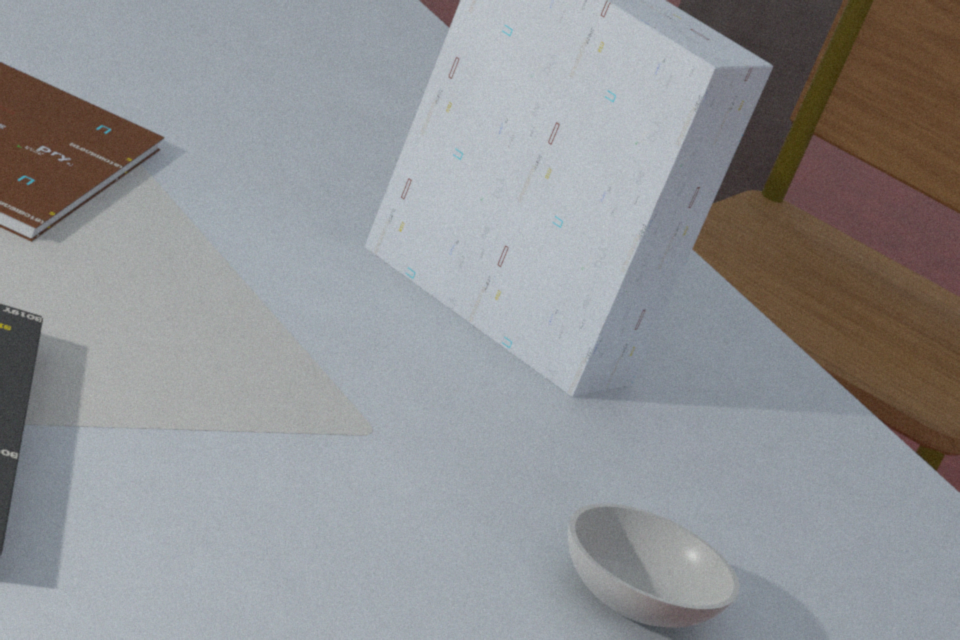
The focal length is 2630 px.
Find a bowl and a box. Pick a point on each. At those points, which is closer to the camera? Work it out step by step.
Bowl: pixel (649, 566), depth ≈ 132.5 cm
Box: pixel (566, 175), depth ≈ 148.0 cm
Compare the depths: 132.5 < 148.0
Closer: bowl
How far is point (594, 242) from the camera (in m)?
1.472
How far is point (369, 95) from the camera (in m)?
1.824
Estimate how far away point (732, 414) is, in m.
1.557
